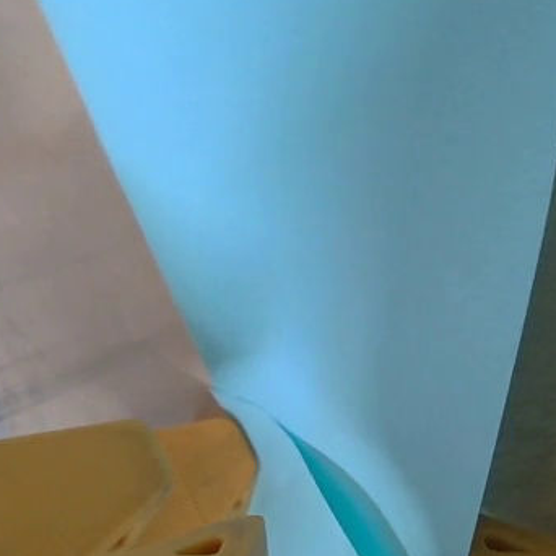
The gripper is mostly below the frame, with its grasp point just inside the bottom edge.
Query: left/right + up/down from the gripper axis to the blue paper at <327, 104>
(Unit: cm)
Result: left: 0.4 cm, up: 5.8 cm
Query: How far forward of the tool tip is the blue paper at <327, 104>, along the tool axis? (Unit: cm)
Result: 2.4 cm
